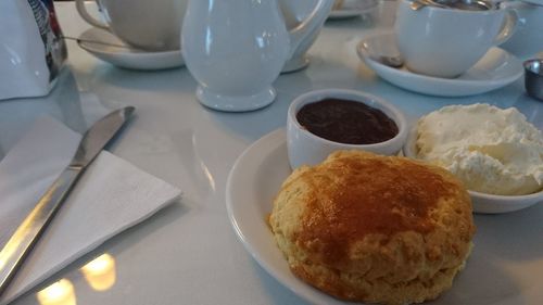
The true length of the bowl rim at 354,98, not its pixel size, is 7 centimeters.
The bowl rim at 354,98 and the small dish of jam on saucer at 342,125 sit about 3 centimeters from each other.
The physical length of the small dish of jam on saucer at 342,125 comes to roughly 7 centimeters.
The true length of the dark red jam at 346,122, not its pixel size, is 6 centimeters.
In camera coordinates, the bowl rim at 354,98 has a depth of 37 centimeters.
